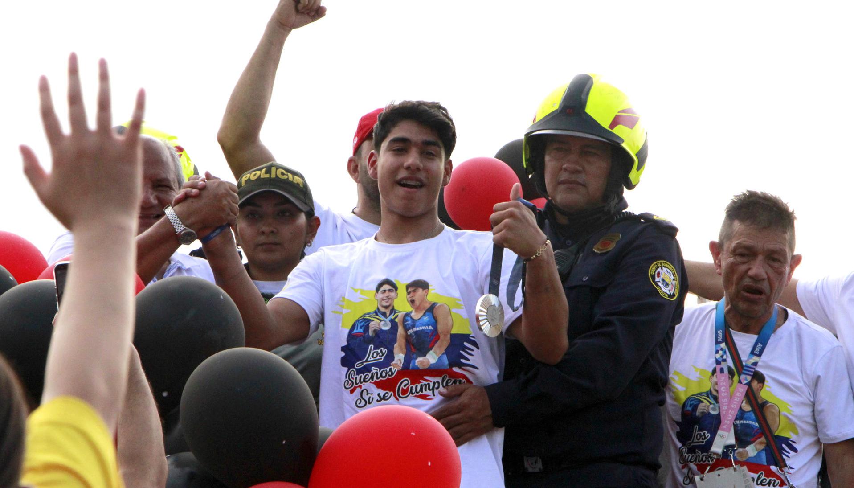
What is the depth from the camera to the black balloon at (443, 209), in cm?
1123.4
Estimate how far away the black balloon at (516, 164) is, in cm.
1143.0
